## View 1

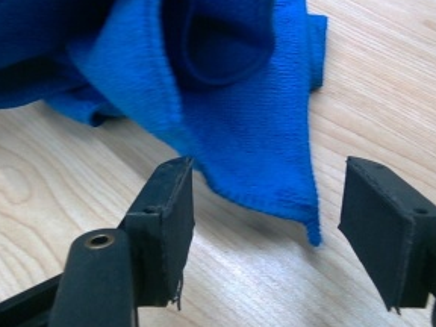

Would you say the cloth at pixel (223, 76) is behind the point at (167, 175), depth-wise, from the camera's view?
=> yes
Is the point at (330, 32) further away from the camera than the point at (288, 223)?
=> yes
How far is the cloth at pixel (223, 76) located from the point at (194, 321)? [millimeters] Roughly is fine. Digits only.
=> 103
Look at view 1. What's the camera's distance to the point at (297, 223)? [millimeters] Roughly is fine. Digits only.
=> 130
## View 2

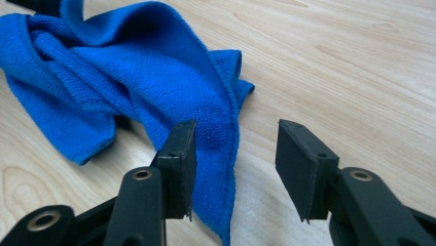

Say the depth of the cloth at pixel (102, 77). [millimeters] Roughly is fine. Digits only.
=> 152
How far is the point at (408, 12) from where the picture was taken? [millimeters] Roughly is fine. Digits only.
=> 210
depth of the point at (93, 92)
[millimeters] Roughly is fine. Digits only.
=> 152
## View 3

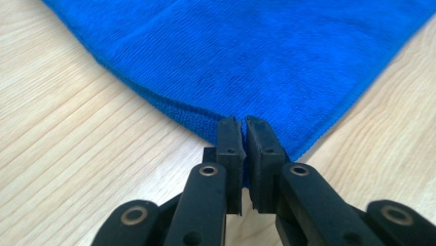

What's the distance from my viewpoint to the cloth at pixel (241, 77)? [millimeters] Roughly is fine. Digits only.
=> 134
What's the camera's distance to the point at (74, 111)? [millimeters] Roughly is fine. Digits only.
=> 140
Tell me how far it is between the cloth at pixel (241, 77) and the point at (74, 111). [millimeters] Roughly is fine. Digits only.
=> 107
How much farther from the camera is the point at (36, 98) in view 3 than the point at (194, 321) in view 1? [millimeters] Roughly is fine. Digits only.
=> 30
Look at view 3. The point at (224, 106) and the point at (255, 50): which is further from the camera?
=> point at (255, 50)
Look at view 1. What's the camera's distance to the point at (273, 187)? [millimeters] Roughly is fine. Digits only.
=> 129
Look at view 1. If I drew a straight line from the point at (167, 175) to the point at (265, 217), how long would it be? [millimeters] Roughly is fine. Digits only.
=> 58
